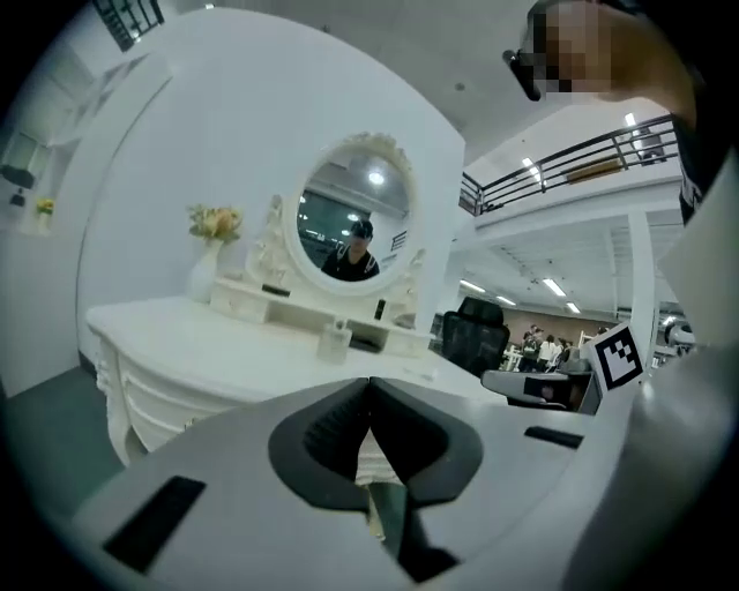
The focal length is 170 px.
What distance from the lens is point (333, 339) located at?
1.225ft

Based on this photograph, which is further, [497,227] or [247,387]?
[497,227]

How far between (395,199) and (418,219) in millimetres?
139

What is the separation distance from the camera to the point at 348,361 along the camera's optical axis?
1.348ft

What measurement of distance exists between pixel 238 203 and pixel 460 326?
59.35 inches

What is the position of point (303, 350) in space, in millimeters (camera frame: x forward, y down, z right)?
(396, 145, -158)

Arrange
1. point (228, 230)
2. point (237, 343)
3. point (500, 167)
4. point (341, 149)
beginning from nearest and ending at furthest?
point (237, 343) → point (228, 230) → point (341, 149) → point (500, 167)

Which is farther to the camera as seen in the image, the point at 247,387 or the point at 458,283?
the point at 458,283

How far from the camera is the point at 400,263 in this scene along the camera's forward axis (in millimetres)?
704

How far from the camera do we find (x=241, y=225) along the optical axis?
0.54 meters

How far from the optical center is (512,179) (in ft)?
8.91

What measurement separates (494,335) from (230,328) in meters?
1.51

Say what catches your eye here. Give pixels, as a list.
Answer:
- oval mirror [352, 232]

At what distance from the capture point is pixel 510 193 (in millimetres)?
2622

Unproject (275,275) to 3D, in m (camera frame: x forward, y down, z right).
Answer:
(0.579, -0.054, -0.332)

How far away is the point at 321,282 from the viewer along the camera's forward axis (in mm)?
626

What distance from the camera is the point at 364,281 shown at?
67.4 centimetres

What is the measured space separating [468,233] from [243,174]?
370.3 centimetres
